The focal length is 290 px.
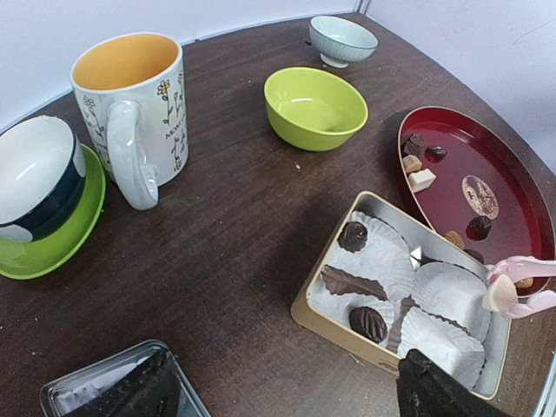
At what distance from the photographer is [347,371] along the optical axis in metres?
0.211

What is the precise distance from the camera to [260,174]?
28.8 centimetres

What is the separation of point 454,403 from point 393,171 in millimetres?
303

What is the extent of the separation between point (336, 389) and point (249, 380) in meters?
0.069

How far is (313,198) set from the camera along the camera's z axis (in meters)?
0.287

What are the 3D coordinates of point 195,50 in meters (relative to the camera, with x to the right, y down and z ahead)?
(-0.138, -0.254, 0.383)

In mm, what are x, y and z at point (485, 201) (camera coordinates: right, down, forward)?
(276, -22, 340)

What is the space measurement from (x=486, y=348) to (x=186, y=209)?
312 millimetres

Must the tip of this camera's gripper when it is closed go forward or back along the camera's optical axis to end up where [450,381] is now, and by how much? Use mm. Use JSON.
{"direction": "back", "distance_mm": 27}

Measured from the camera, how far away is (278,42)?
0.434 meters

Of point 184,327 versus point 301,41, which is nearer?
point 184,327

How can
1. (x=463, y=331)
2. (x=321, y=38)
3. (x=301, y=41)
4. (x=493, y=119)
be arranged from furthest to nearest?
(x=493, y=119)
(x=301, y=41)
(x=321, y=38)
(x=463, y=331)

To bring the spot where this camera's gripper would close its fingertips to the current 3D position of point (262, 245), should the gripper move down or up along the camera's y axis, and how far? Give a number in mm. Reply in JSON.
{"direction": "up", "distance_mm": 29}

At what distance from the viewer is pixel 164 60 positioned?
0.195m

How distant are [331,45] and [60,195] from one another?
0.380 m

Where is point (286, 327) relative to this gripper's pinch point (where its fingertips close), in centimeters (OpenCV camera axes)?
(0.0, 3.4, 12.8)

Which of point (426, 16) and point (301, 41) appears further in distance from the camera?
point (426, 16)

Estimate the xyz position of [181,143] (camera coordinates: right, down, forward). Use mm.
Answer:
(-89, -62, 233)

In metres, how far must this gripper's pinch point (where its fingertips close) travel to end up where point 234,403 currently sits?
0.130

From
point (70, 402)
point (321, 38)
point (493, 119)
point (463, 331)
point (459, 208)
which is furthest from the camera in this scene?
point (493, 119)

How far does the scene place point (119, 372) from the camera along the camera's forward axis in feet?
0.573

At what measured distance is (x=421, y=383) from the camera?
2.93 inches

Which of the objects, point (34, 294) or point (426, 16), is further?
point (426, 16)

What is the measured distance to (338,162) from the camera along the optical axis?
12.53 inches

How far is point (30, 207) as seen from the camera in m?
0.203

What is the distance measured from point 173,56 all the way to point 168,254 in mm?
159

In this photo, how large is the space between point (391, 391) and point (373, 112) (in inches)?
13.51
